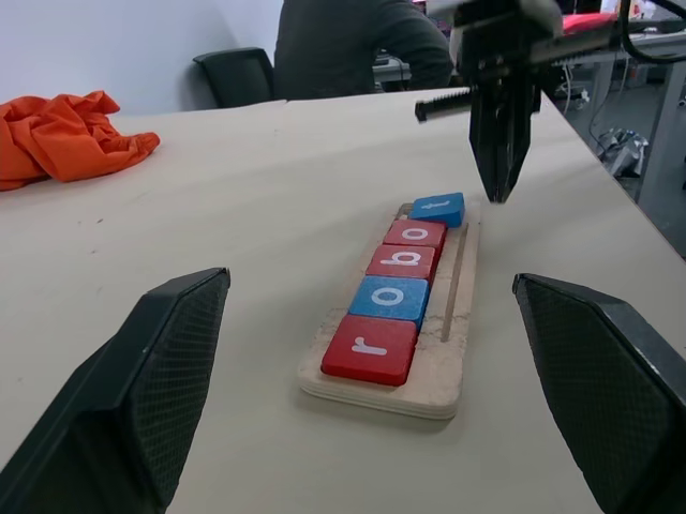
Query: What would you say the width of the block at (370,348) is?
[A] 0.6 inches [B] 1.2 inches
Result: B
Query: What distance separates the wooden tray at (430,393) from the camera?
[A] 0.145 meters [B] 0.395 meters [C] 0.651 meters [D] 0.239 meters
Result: A
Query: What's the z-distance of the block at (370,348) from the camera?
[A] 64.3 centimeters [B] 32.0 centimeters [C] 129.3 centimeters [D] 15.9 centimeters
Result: D
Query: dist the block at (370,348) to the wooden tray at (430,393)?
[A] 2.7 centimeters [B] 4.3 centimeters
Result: A
